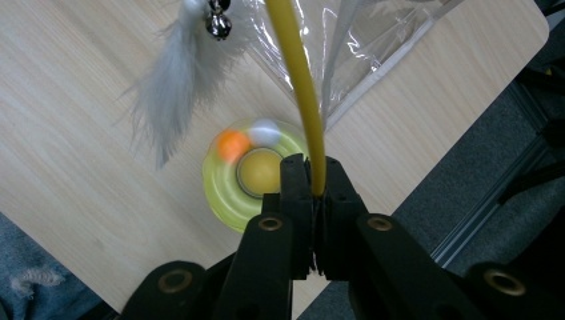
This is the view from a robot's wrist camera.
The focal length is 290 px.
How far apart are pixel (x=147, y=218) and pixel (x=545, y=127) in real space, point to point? 151.3 centimeters
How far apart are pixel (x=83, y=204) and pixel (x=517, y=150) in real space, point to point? 143.4 centimeters
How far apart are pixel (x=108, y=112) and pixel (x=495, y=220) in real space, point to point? 134.4 centimeters
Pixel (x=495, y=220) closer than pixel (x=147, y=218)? No
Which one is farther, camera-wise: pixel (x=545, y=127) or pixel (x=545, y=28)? Pixel (x=545, y=127)
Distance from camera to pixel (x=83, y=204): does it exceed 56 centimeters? No
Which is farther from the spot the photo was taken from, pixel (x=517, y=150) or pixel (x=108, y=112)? Pixel (x=517, y=150)
